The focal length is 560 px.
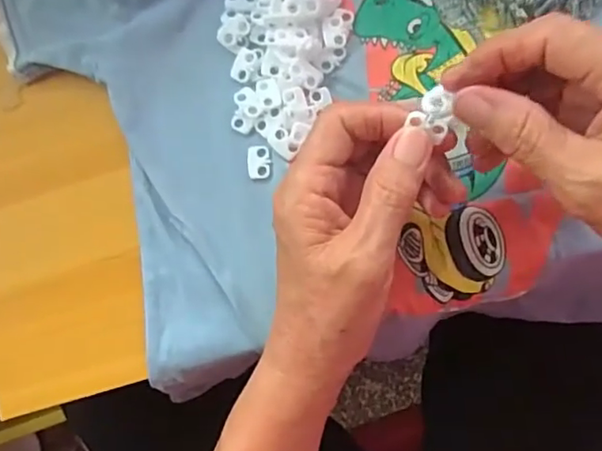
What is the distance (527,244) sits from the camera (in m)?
0.301

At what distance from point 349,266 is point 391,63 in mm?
140

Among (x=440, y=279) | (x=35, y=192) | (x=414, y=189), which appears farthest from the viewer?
(x=35, y=192)

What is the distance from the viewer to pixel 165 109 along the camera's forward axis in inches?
12.76

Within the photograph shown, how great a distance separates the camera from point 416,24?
0.320m

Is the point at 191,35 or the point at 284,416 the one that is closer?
the point at 284,416

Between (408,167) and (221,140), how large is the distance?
0.122 metres

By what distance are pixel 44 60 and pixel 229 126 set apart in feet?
0.374

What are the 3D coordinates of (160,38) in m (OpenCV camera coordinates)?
(-0.081, -0.108, 0.328)

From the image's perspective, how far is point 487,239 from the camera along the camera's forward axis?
0.301 meters

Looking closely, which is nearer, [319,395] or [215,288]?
[319,395]

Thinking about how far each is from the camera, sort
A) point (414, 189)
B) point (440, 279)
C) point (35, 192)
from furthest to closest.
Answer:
point (35, 192) > point (440, 279) > point (414, 189)

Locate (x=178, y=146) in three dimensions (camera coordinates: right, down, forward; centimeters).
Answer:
(-7.0, -4.5, 32.2)

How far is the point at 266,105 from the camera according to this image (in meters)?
0.317

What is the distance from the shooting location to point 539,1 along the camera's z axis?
1.011ft

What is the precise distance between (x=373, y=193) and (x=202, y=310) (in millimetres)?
126

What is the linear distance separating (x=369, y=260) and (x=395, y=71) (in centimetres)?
13.3

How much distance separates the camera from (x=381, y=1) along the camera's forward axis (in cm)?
32.2

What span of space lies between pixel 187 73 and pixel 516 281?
217 mm

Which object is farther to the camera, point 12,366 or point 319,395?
point 12,366

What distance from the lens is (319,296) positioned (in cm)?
24.3

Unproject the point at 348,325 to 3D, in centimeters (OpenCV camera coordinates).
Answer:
(2.0, 4.3, 24.2)

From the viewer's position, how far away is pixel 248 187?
317 millimetres
